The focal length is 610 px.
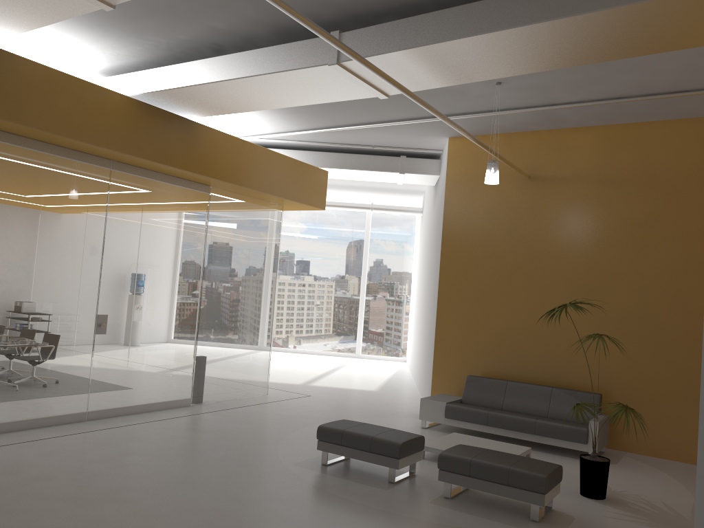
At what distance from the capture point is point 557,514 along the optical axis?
543cm

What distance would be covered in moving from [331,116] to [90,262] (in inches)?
160

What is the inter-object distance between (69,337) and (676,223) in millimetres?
7873

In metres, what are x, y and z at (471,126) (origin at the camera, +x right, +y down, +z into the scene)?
(1.82, -2.09, 9.23)

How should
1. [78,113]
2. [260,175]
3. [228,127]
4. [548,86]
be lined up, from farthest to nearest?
[228,127], [260,175], [548,86], [78,113]

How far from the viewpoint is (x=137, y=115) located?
7.45 metres

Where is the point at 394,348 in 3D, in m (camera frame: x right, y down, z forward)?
(1.26, 2.48, 17.83)

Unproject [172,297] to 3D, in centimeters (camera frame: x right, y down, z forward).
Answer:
(-255, 47, 867)

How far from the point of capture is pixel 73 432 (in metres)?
6.96

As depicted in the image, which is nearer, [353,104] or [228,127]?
[353,104]

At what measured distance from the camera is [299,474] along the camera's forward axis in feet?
19.8

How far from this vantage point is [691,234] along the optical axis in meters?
7.97

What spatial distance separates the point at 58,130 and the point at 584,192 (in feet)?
22.5

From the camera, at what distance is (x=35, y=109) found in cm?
639

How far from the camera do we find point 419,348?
1292cm

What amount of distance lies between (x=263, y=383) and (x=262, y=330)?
36.4 inches

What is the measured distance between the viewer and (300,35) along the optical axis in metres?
6.45

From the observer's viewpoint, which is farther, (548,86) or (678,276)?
(678,276)

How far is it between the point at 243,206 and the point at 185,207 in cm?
119

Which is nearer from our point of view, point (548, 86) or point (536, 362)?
point (548, 86)

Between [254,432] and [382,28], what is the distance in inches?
196

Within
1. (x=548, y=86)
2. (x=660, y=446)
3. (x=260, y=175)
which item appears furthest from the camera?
(x=260, y=175)

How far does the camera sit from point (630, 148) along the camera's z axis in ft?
27.8
